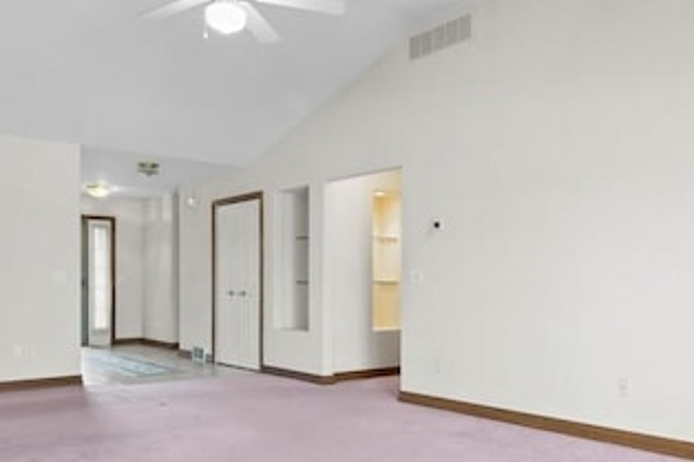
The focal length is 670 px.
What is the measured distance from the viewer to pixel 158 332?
437 inches

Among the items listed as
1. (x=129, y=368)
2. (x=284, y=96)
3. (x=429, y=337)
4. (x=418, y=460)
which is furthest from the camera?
(x=129, y=368)

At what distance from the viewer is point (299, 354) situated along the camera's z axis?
24.0 ft

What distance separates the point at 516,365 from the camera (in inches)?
192

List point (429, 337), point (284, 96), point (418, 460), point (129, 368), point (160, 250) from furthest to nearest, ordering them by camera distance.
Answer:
point (160, 250) → point (129, 368) → point (284, 96) → point (429, 337) → point (418, 460)

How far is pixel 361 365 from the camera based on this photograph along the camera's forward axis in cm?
724

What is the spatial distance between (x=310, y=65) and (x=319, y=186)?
4.13 feet

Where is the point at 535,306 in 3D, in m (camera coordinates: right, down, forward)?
(1.38, 0.55, 4.74)

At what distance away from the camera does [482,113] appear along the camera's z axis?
17.3 feet

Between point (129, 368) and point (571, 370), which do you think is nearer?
point (571, 370)

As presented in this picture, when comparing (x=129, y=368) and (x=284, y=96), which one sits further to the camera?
(x=129, y=368)

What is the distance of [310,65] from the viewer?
6.43m

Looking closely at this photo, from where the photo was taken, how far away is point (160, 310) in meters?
11.0

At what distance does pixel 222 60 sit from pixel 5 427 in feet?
11.1

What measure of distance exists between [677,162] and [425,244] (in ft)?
7.65

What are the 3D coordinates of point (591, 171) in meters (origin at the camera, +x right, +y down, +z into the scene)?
(1.66, -0.40, 4.41)

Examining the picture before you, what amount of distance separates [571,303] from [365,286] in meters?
3.14

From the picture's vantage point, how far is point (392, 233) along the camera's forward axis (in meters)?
7.81

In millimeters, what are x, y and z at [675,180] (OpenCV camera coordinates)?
(2018, -313, 3923)

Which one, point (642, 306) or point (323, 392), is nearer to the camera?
point (642, 306)

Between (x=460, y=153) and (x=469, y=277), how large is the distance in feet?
3.32

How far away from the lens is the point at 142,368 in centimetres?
842

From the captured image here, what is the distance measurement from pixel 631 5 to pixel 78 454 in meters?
4.44
